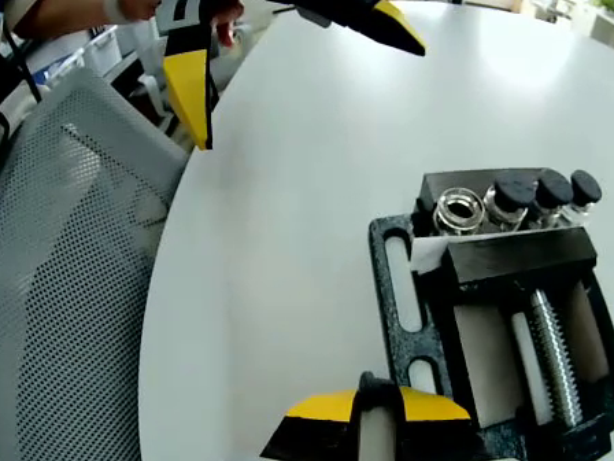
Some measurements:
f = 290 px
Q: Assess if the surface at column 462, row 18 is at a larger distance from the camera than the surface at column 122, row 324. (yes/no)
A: yes
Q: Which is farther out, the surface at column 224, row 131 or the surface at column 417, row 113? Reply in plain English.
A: the surface at column 224, row 131
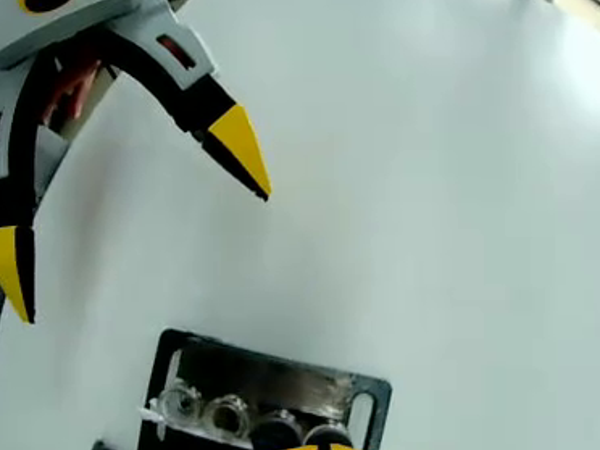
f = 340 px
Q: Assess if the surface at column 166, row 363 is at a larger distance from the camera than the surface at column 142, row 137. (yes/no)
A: no
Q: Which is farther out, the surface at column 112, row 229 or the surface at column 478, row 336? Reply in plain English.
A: the surface at column 112, row 229
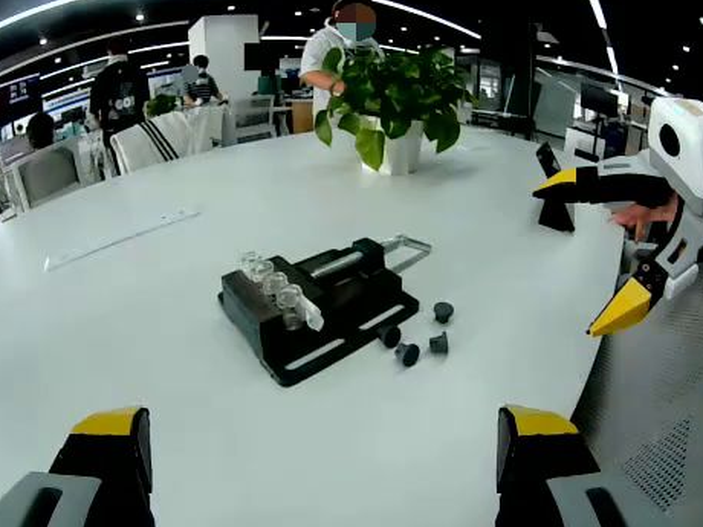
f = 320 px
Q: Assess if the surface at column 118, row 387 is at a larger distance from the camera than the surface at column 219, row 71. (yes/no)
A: no
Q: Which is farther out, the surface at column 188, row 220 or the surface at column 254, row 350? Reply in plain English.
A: the surface at column 188, row 220
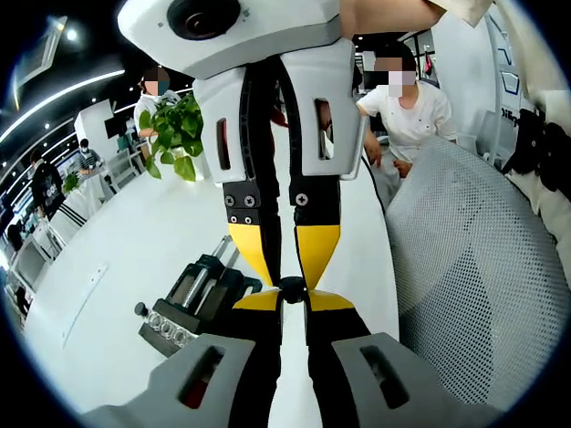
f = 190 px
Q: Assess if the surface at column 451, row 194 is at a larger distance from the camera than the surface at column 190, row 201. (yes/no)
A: no
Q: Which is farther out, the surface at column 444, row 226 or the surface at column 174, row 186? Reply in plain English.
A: the surface at column 174, row 186
